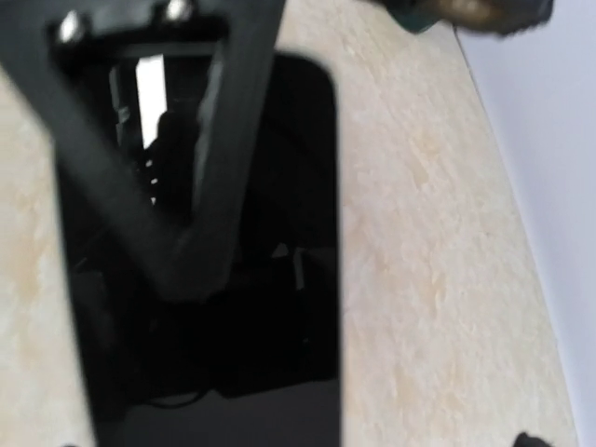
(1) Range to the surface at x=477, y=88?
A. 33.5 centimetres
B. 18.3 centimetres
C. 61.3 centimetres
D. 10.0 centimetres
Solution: C.
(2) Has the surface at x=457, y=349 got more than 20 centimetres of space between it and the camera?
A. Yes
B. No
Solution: A.
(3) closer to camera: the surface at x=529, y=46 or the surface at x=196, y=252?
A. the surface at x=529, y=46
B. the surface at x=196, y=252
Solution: B.
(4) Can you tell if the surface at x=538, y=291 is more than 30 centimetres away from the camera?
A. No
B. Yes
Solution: B.
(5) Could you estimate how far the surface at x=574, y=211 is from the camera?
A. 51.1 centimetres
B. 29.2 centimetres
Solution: A.
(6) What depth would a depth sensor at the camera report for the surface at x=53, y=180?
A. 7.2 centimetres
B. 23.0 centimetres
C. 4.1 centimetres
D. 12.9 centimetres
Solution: B.
